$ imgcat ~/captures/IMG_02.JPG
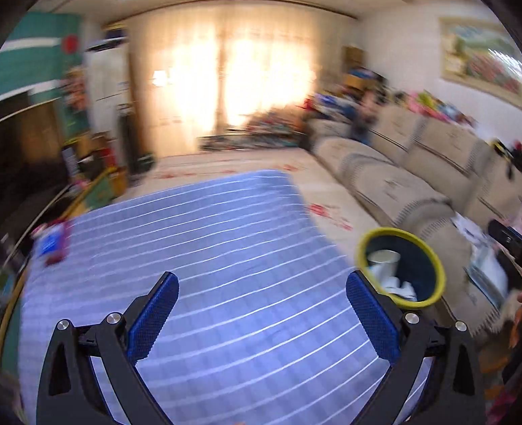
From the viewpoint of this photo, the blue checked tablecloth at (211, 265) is 11.5 inches away.
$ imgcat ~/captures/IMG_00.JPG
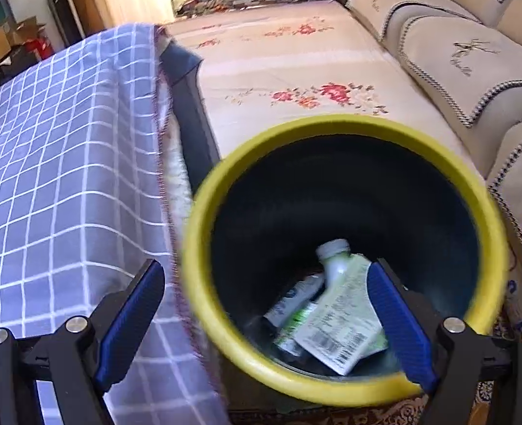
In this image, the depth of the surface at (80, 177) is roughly 7.3 inches.
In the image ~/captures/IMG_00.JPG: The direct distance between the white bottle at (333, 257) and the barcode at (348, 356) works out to 4.8 inches.
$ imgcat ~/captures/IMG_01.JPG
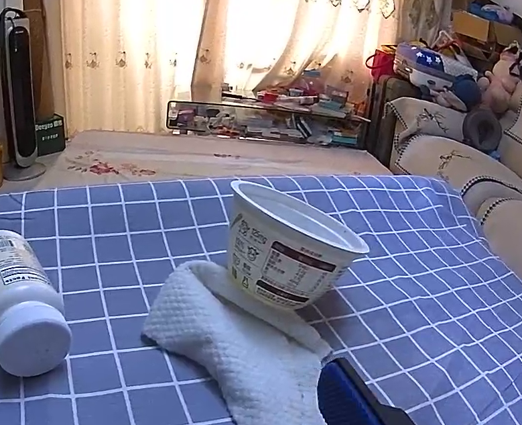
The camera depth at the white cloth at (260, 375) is 7.5 inches.
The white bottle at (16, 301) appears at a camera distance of 6.5 inches.
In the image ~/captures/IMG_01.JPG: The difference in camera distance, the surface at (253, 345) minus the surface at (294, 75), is -97.2 inches.
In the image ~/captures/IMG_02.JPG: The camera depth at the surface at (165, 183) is 67.0 inches.
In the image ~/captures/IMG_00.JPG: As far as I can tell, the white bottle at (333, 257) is 13.9 inches from the camera.
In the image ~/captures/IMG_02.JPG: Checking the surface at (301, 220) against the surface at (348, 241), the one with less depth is the surface at (301, 220).
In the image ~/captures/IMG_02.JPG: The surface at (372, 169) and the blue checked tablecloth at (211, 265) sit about 54.5 inches from each other.
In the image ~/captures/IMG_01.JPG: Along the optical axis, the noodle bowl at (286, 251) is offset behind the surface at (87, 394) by 1.4 inches.
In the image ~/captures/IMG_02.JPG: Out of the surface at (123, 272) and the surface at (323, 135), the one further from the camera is the surface at (323, 135).
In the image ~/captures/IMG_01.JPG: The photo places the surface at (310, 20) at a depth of 100.0 inches.
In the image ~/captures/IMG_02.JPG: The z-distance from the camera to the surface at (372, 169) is 51.3 inches.
